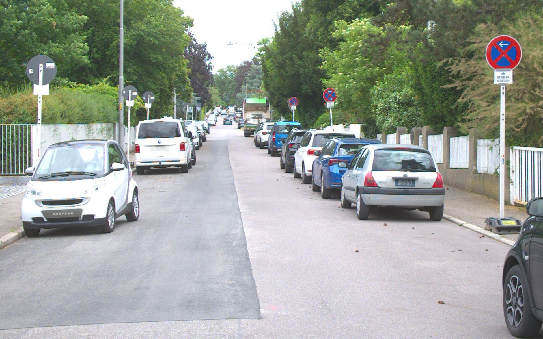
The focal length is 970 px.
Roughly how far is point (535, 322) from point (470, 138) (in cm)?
1842

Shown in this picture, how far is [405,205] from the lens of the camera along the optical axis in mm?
17645

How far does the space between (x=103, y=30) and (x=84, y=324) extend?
46.9 m

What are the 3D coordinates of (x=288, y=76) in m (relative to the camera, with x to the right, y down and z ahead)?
(1.44, -6.81, 74.25)

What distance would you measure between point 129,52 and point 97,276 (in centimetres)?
4219

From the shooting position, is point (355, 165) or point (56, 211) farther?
point (355, 165)

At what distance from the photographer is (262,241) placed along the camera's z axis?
46.8ft

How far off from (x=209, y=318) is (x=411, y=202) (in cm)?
971

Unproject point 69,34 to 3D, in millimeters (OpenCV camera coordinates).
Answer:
(-8935, -5863, 43305)

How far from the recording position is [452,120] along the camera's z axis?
2778 cm

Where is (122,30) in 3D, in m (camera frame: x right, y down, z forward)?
(-8.00, -7.29, 52.57)

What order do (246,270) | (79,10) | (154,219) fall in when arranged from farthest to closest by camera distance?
1. (79,10)
2. (154,219)
3. (246,270)

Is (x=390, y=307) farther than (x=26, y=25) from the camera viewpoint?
No

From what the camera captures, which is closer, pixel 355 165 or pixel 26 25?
pixel 355 165

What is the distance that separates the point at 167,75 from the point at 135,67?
6.49 metres

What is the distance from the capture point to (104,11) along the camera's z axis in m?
52.2

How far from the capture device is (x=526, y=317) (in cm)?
770

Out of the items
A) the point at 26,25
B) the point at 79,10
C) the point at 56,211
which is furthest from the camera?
the point at 79,10

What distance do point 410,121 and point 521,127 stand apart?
15.0 meters

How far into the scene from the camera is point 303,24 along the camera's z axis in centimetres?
7477

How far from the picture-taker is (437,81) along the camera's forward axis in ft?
86.4

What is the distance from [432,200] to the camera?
17650mm

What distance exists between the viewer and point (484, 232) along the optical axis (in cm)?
1625
